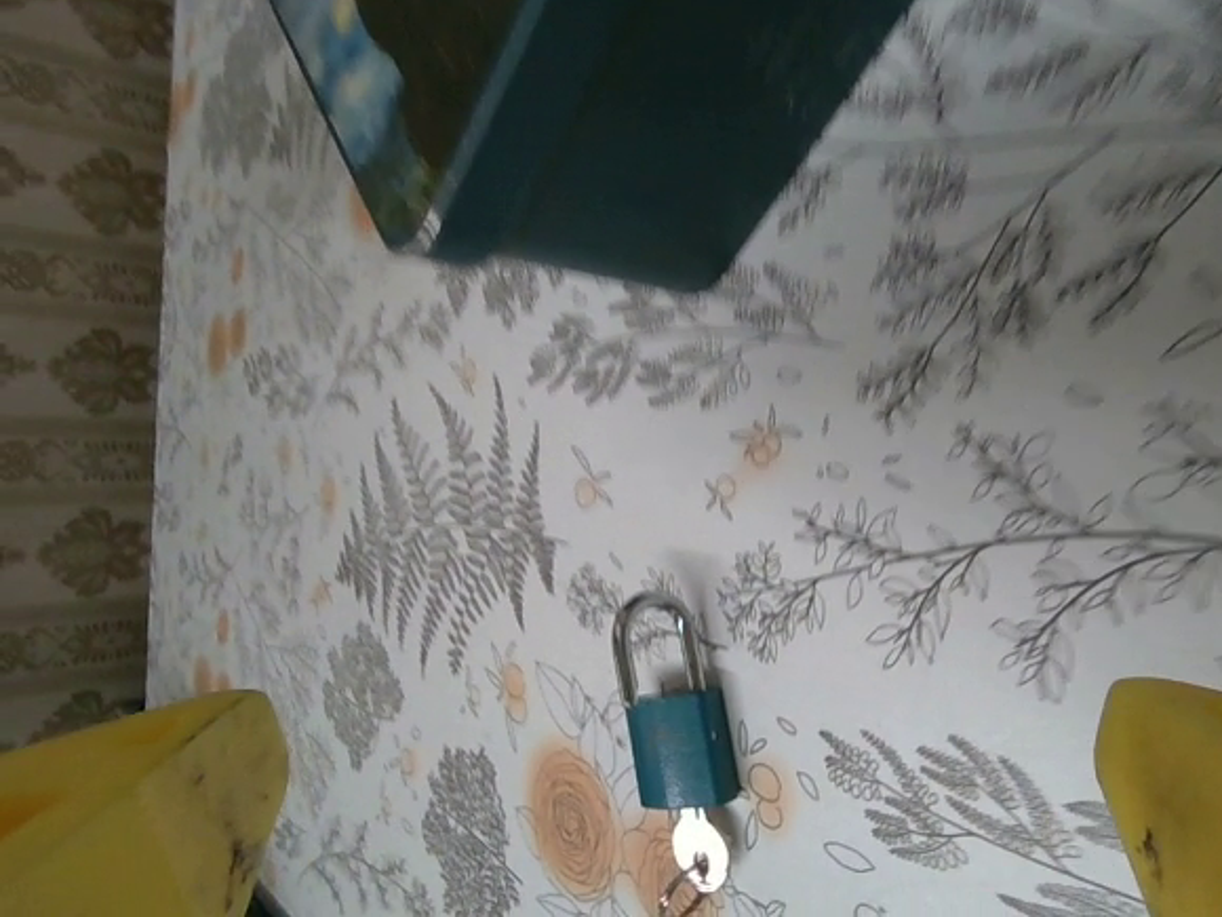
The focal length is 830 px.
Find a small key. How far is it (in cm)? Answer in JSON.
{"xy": [700, 848], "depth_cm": 18.4}
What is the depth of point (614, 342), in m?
0.220
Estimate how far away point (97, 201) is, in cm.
64.0
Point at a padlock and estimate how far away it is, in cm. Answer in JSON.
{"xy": [681, 728], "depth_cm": 18.4}
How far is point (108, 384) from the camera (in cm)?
64.3
